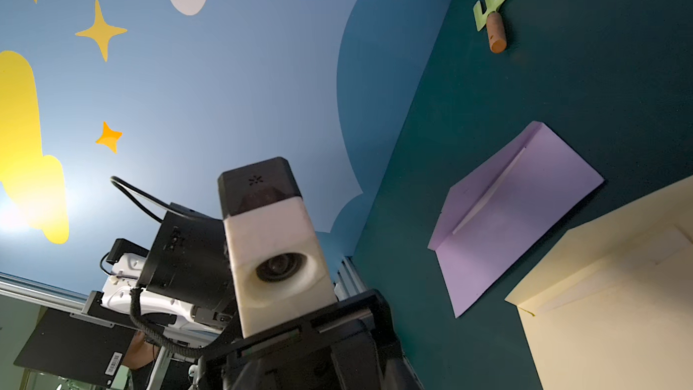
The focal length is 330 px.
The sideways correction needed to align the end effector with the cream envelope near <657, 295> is 24 cm to the right.
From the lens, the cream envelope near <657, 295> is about 24 cm away.
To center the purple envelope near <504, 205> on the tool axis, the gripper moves 22 cm to the right and 11 cm down.
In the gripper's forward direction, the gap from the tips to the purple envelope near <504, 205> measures 30 cm.
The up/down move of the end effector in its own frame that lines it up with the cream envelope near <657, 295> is 8 cm down.
